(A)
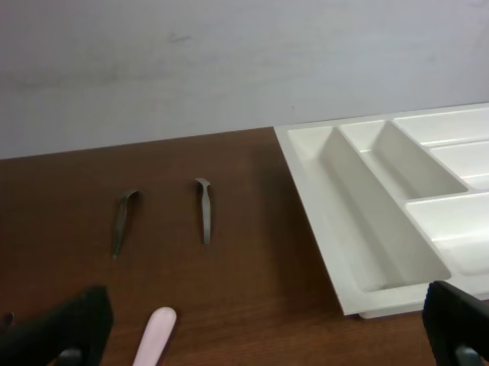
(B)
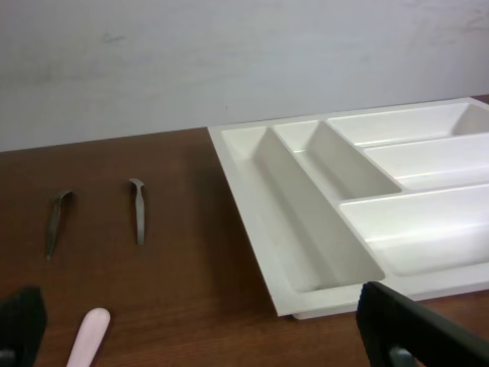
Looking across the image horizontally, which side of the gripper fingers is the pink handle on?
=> Left
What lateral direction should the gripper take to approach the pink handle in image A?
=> Left
